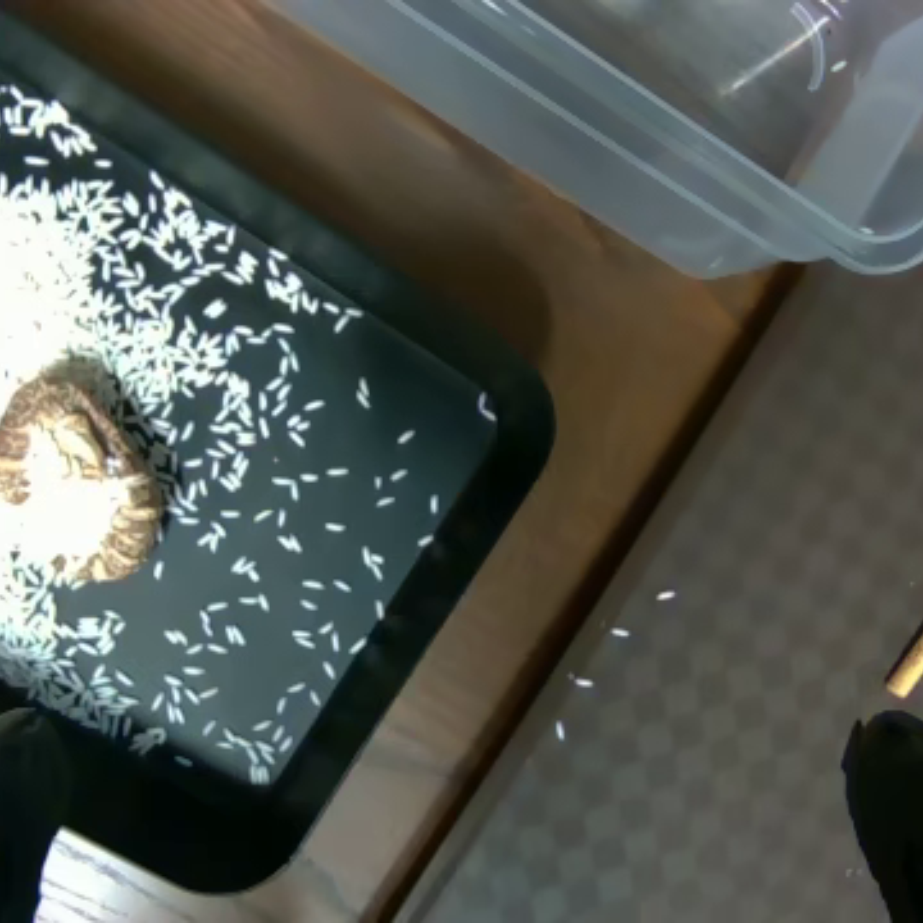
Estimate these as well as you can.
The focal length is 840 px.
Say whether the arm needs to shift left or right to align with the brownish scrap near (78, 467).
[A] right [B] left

[B] left

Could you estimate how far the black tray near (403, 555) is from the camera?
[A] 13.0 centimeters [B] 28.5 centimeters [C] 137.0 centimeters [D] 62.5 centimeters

[B] 28.5 centimeters

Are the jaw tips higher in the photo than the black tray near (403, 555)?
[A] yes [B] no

[B] no

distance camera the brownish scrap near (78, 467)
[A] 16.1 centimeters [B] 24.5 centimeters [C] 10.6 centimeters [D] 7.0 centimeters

[B] 24.5 centimeters

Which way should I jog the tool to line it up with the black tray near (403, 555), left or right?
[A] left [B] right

[A] left

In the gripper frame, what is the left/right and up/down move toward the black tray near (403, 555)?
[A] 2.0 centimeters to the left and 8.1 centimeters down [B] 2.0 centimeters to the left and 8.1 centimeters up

[A] 2.0 centimeters to the left and 8.1 centimeters down

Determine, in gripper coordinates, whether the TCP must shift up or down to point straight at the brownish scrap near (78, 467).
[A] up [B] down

[B] down

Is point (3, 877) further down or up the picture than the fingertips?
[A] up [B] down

[B] down

